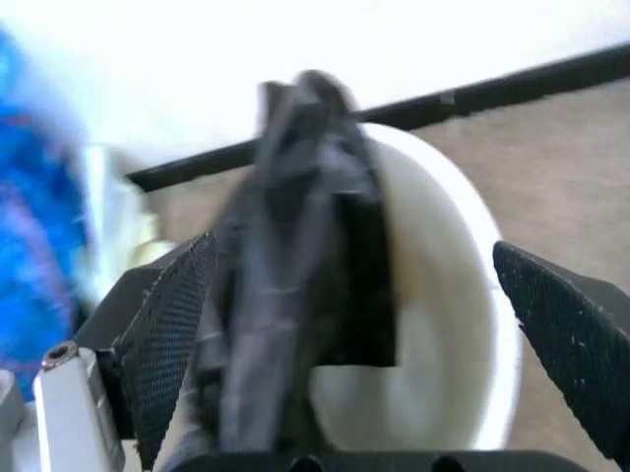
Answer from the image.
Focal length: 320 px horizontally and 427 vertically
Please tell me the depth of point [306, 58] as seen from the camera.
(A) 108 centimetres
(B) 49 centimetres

(B) 49 centimetres

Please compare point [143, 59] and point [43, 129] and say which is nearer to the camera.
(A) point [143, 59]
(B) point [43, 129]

(A) point [143, 59]

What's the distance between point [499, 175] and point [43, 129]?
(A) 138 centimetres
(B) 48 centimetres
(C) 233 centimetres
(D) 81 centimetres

(D) 81 centimetres

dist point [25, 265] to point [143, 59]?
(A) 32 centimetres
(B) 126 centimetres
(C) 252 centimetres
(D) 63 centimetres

(A) 32 centimetres

